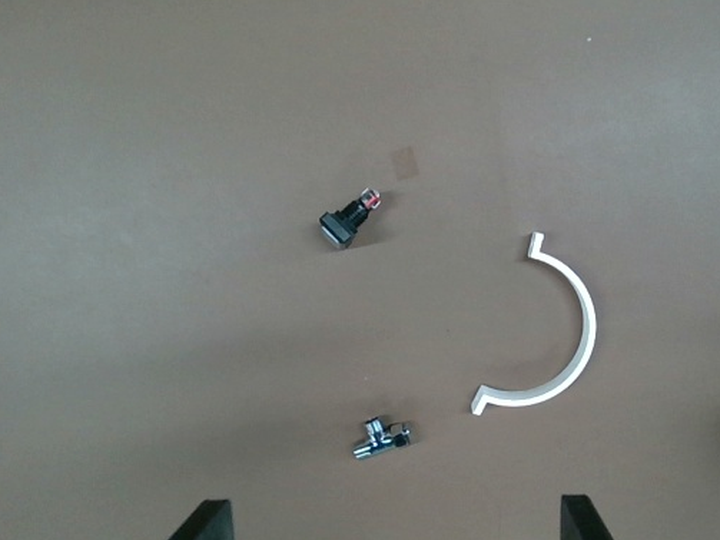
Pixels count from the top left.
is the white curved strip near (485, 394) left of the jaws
no
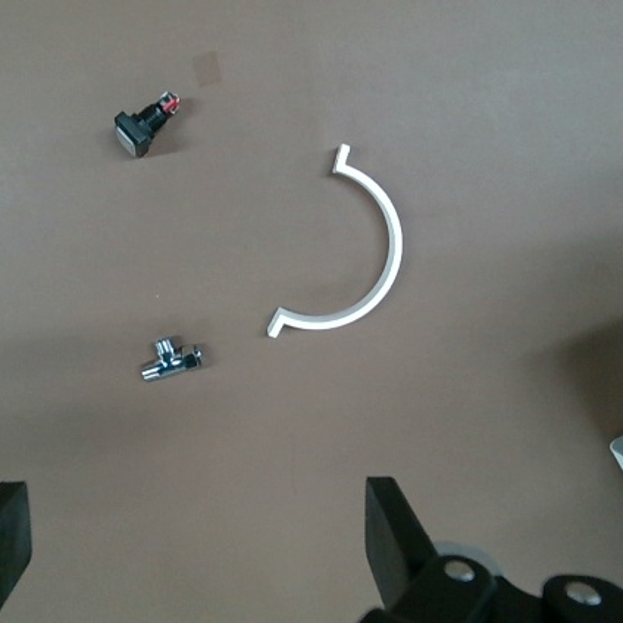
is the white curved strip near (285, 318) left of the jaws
no
